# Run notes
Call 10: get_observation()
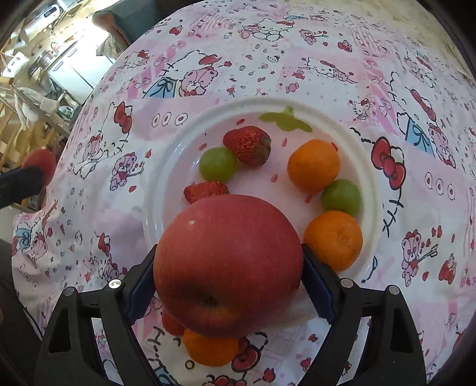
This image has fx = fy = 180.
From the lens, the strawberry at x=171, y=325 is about 0.114 m away.
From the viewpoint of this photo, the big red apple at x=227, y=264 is 0.069 m away.
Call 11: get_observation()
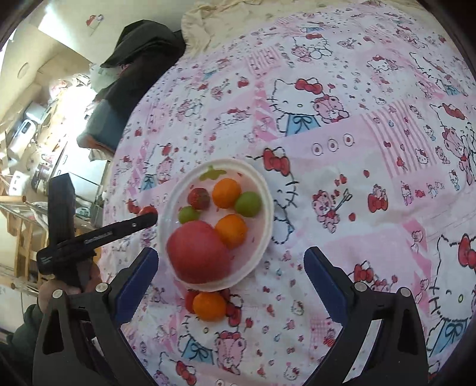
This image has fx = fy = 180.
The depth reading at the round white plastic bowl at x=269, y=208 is 0.217 m.
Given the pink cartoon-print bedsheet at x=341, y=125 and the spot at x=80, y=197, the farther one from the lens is the spot at x=80, y=197.
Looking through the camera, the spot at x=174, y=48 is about 0.793 m away.
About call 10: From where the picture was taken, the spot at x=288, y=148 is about 0.163 m away.
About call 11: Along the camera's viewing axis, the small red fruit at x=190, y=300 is 0.226 m out.
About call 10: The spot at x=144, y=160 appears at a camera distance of 0.193 m.
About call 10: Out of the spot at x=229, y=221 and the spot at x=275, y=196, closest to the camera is the spot at x=229, y=221.
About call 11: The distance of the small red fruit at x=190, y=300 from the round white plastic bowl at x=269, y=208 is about 0.169 m.
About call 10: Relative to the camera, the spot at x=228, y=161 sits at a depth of 0.151 m.
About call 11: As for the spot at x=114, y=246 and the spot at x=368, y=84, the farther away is the spot at x=114, y=246.
